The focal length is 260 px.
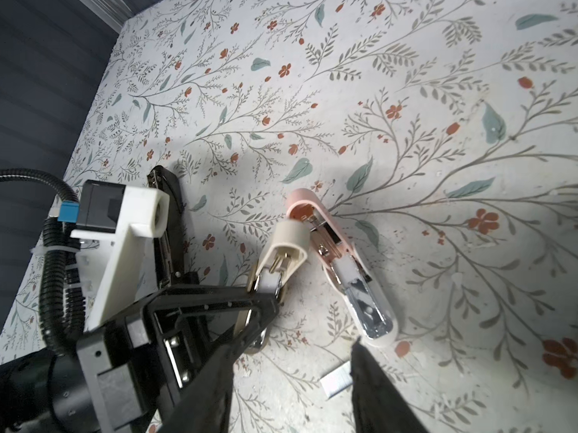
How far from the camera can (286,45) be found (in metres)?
0.306

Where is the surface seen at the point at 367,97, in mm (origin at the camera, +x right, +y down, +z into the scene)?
(72, -101, 233)

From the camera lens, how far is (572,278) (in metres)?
0.140

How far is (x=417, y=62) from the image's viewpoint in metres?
0.217

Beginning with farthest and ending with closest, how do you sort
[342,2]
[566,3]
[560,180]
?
[342,2]
[566,3]
[560,180]

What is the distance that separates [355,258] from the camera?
0.179m

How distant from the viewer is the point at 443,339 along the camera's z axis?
0.529ft

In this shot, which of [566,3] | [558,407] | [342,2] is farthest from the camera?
[342,2]

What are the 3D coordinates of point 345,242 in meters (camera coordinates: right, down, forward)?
(0.038, 0.016, 0.175)

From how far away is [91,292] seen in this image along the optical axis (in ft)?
0.577

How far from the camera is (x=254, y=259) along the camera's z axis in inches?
9.75

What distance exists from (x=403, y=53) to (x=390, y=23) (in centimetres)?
3.9

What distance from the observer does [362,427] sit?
0.082 metres

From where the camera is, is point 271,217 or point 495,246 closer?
point 495,246

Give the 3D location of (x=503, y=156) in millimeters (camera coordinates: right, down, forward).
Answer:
(143, -38, 170)

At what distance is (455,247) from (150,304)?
0.639 ft

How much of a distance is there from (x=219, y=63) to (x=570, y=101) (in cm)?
37.0

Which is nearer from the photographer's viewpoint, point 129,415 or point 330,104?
point 129,415

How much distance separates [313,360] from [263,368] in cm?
4.6

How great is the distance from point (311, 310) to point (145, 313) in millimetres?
116

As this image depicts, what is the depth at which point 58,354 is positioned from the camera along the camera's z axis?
0.147 metres

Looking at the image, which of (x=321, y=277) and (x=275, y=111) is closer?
(x=321, y=277)

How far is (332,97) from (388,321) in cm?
19.3
